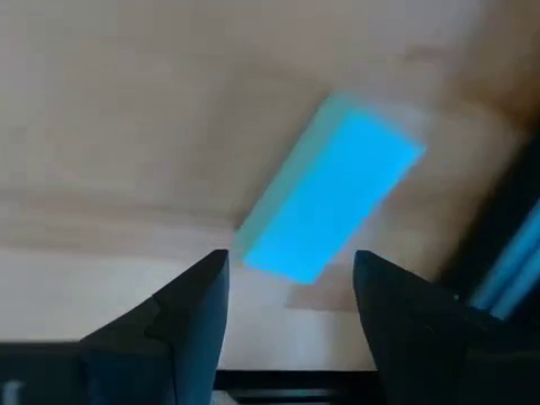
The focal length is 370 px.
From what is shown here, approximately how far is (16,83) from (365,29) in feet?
0.323

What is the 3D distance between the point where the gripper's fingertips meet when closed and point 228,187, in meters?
0.034

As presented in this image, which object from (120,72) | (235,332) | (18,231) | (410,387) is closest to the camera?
(410,387)

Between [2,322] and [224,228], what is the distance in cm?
9.8

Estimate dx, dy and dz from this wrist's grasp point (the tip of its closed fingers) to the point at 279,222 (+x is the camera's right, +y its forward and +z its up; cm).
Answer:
(-0.4, 0.2, 1.2)

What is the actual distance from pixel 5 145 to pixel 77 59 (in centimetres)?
3.6

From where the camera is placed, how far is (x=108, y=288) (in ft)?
0.457

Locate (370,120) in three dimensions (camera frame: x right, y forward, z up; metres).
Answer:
(0.027, 0.100, 0.022)

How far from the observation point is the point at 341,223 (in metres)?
0.116

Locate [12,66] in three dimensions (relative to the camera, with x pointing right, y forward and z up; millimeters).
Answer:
(-69, 94, 36)

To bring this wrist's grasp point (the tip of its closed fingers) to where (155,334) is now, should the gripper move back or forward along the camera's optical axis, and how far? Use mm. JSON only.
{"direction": "back", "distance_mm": 53}

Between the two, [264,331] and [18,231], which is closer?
[18,231]

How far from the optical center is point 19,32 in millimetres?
90

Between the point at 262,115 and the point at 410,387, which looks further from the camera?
the point at 262,115

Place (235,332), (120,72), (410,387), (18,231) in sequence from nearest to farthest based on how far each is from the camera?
(410,387)
(120,72)
(18,231)
(235,332)

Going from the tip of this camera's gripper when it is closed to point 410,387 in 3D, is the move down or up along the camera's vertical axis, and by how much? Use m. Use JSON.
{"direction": "down", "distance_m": 0.020}

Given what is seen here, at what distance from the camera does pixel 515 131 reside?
0.425 ft

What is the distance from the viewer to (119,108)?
0.342ft

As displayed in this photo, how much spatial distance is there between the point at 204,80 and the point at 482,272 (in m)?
0.126

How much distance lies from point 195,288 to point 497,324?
55 mm

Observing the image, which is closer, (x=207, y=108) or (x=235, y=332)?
(x=207, y=108)

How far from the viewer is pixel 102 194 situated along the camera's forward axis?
11.8 centimetres

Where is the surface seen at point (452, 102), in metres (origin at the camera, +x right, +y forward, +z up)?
(0.060, 0.120, 0.033)

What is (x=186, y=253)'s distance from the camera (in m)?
0.136

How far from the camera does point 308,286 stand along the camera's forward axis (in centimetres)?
15.5

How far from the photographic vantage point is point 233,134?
114mm

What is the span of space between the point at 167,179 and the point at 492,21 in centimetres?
11.0
